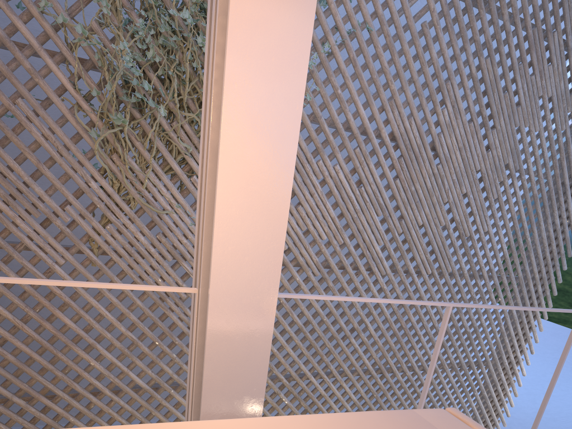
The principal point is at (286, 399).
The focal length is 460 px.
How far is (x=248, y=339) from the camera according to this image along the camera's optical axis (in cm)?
100

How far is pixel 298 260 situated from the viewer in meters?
2.75

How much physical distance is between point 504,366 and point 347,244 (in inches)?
90.4

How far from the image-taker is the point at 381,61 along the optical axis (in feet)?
8.14

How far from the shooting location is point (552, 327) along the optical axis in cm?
1112

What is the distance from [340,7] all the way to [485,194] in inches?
84.5

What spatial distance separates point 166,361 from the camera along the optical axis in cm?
410

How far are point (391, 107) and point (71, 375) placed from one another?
306cm

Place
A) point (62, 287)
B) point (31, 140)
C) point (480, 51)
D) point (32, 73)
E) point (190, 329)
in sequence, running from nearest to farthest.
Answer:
point (190, 329) < point (32, 73) < point (62, 287) < point (480, 51) < point (31, 140)

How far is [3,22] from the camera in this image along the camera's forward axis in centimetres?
278

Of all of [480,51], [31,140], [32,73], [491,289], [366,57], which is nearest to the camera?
[32,73]

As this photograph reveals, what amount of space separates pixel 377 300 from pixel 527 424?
5.00m

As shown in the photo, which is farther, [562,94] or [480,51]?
[562,94]

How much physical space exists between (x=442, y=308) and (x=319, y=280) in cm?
119

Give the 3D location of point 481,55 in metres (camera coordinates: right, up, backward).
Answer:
(1.17, 2.05, -2.74)

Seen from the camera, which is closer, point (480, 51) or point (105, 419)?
point (480, 51)

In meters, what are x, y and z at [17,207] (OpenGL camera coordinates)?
(-1.17, 0.83, -1.99)

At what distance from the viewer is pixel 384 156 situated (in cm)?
280

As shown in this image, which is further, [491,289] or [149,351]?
[491,289]

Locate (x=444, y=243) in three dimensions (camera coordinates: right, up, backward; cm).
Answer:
(112, 110, -324)

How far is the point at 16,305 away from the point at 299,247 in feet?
5.02

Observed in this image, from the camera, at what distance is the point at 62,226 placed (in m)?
2.11

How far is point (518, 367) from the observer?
7.54 meters
